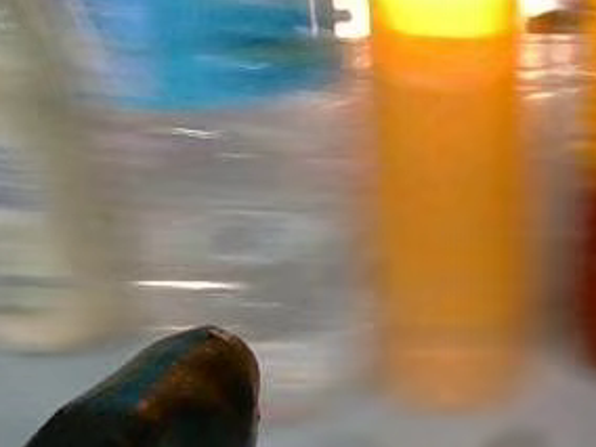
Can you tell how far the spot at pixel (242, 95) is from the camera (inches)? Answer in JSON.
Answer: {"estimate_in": 7.6}
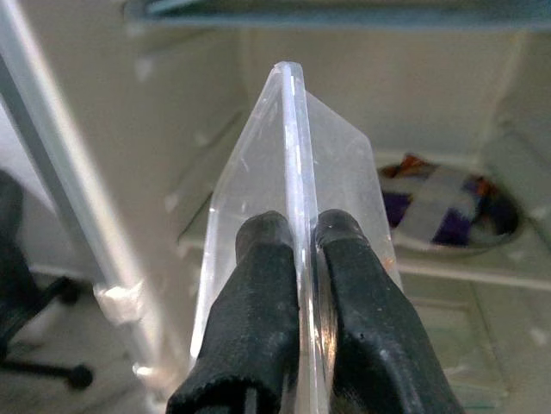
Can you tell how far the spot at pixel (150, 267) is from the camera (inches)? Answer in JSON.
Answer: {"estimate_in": 12.5}
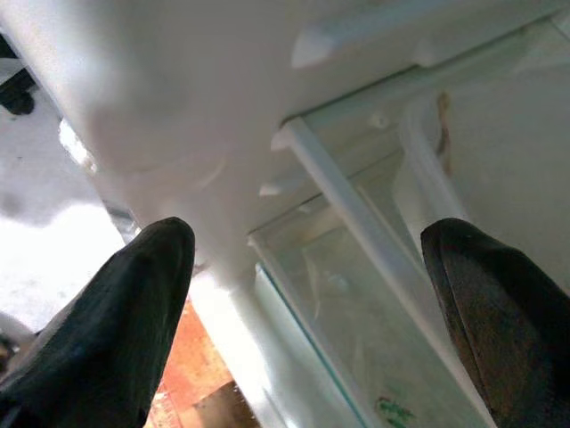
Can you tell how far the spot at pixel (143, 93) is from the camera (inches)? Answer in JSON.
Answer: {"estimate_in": 4.2}
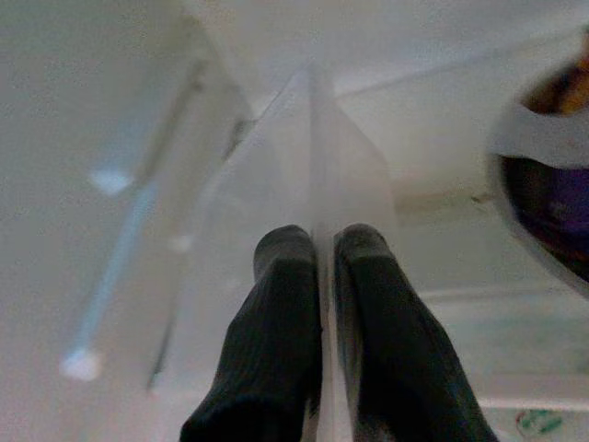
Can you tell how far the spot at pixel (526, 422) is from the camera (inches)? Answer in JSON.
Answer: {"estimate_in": 11.2}
